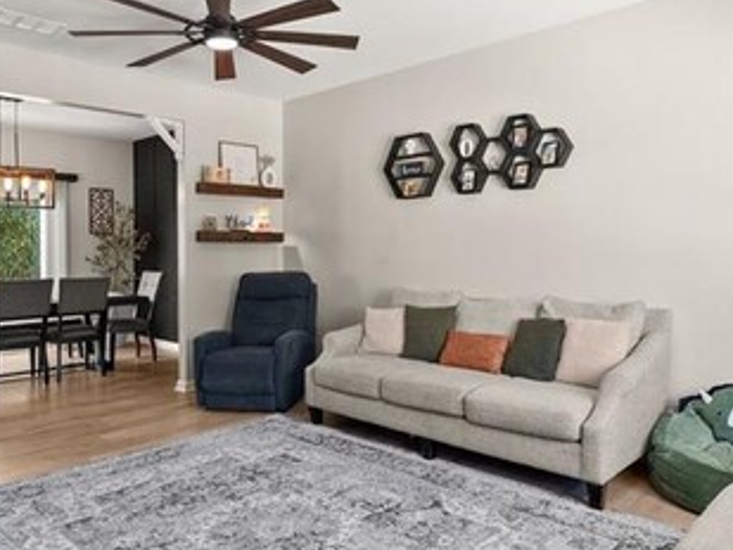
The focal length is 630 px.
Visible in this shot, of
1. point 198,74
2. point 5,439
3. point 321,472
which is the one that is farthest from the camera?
point 198,74

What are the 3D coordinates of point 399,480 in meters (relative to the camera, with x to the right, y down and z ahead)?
(0.17, 1.01, 3.20)

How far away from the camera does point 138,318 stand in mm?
6854

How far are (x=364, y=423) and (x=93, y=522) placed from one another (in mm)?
1841

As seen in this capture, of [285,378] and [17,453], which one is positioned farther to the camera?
[285,378]

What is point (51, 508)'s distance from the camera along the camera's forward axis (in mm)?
2925

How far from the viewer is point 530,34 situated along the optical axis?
13.4 ft

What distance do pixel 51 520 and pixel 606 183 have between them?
3.39 m

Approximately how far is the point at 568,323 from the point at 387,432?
1.36 meters

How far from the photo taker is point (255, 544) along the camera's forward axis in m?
2.57

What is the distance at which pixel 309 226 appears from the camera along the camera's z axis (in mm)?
5764

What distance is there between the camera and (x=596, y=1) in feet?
11.7

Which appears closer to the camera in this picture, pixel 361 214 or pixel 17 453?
pixel 17 453

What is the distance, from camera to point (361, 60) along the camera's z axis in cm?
469

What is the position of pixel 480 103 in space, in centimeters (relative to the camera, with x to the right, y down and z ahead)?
(82, -123, 440)

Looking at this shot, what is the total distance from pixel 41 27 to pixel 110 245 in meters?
4.36

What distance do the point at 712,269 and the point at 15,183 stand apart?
6654mm

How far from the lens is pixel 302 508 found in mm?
2891

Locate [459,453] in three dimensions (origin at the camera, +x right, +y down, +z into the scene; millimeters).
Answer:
(548, 1037, 3742)

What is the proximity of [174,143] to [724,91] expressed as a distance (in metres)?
4.06

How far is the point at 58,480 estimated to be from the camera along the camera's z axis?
10.7 ft

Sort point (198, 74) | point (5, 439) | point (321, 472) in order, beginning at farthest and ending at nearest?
point (198, 74) > point (5, 439) > point (321, 472)

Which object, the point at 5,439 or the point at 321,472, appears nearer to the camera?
the point at 321,472
